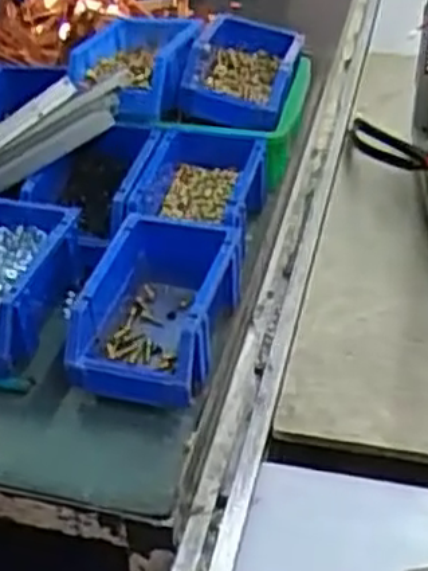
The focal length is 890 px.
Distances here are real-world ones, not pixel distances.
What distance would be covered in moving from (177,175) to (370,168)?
0.666ft

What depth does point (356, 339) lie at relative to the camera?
30.45 inches

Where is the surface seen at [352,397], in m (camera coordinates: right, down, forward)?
(0.110, 0.089, 0.711)

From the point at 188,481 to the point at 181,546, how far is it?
6.4cm

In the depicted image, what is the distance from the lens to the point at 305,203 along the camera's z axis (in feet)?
3.06

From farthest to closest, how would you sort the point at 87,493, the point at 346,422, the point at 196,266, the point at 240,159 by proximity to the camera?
the point at 240,159 > the point at 196,266 > the point at 346,422 > the point at 87,493

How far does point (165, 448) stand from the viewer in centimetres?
65.6

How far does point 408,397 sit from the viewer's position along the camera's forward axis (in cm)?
71.2

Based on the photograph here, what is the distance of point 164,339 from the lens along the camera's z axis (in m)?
0.74

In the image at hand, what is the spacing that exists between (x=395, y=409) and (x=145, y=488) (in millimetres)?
212

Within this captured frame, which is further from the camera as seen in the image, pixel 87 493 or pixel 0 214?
pixel 0 214

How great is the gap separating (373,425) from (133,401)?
7.32 inches

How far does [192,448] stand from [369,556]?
0.488 feet

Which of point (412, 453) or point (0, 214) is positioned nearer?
point (412, 453)

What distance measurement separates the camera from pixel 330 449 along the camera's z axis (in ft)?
2.22

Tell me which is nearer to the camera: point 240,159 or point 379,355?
point 379,355

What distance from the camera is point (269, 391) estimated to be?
2.386 ft

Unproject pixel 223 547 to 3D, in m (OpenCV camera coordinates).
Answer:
(0.006, 0.179, 0.606)

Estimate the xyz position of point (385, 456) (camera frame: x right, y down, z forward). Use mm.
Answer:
(129, 128, 668)

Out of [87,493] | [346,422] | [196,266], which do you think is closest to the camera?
[87,493]

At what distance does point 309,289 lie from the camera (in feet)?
2.73

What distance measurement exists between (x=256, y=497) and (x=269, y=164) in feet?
1.18

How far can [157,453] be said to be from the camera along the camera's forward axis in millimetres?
651
